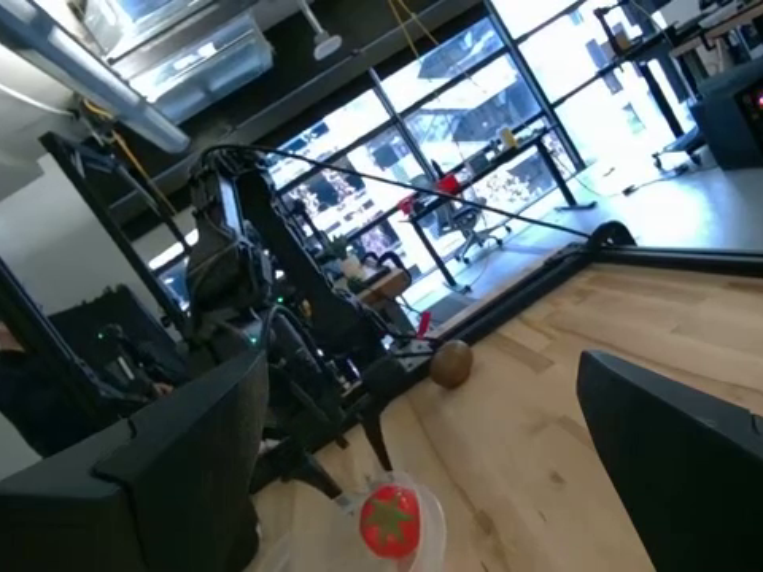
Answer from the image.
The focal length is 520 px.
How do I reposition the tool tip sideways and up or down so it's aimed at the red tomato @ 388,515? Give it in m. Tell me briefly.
0.011 m to the left and 0.260 m down to line up with the red tomato @ 388,515.
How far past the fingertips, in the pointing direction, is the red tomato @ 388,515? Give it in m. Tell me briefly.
0.222 m in the pointing direction.
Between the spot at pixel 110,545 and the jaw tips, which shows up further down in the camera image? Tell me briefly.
In the camera image, the spot at pixel 110,545 appears further down.
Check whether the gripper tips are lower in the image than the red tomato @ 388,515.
No.
